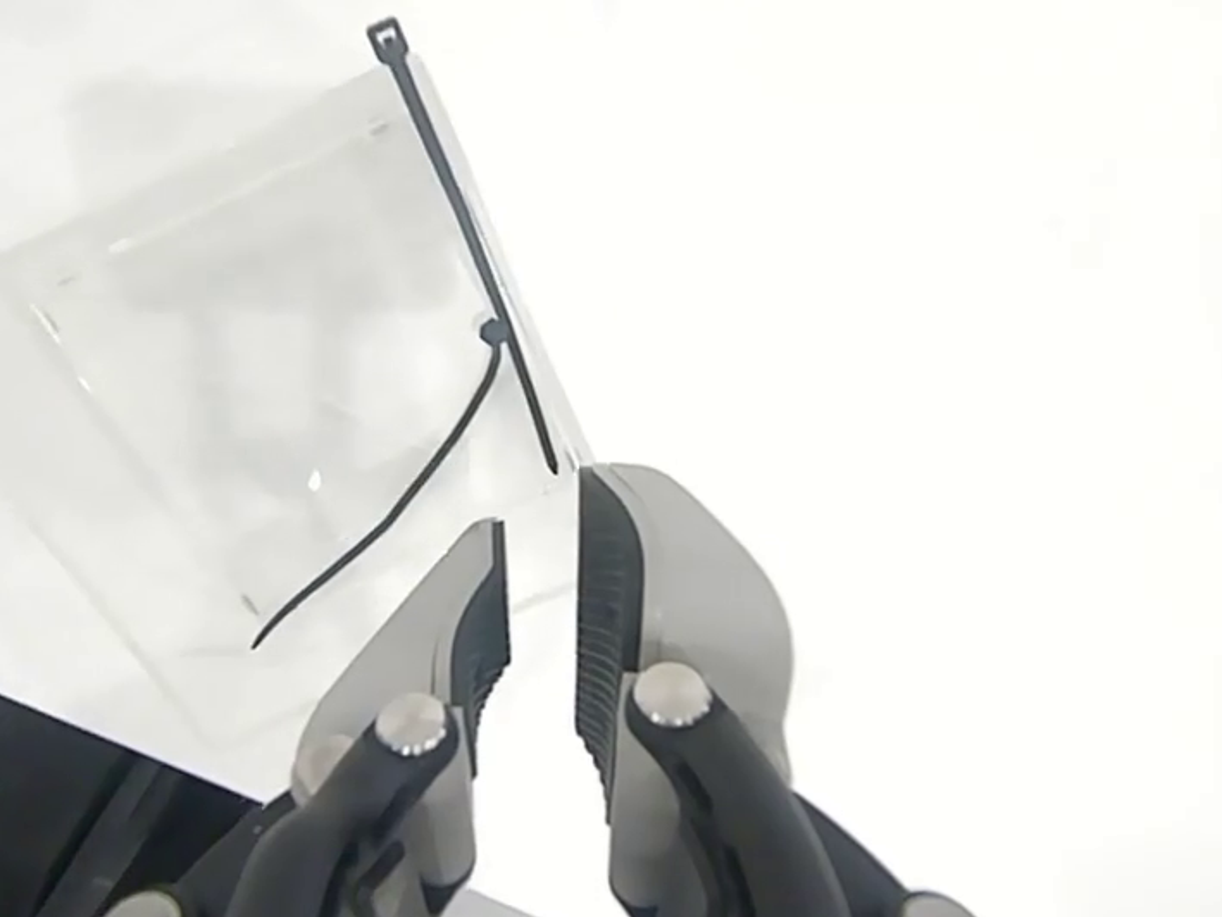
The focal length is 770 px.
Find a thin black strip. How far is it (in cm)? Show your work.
Pixel: (386, 38)
Edge pixels: (380, 21), (558, 467)
Span in the image = sqrt((558 - 380)^2 + (467 - 21)^2) = 480 px
Real span: about 9.8 cm
Distance = focal length * real span / span in the image = 770 * 9.8 / 480 = 15.7 cm
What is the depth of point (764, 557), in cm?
20.2
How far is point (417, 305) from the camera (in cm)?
16.7
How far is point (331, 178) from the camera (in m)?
0.155
